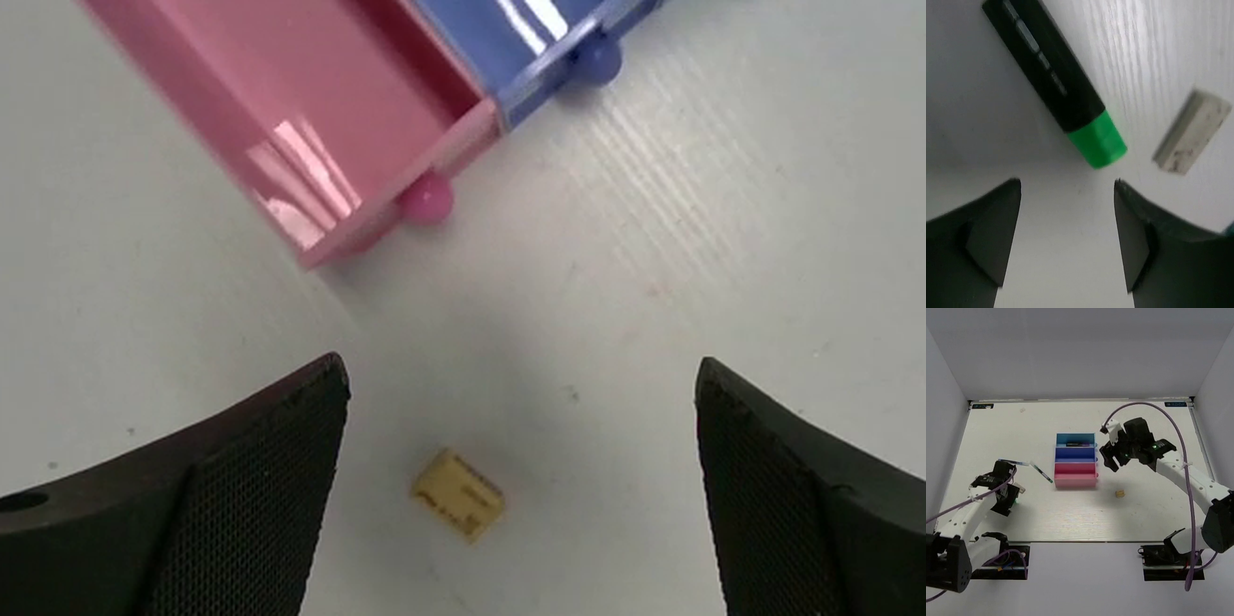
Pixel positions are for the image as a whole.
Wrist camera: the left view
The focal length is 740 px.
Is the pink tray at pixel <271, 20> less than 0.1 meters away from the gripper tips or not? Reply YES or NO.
NO

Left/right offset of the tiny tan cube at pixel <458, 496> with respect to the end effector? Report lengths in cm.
Best guess: 3.0 centimeters to the left.

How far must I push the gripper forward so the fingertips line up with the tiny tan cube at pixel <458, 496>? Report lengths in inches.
Looks like 1.5 inches.

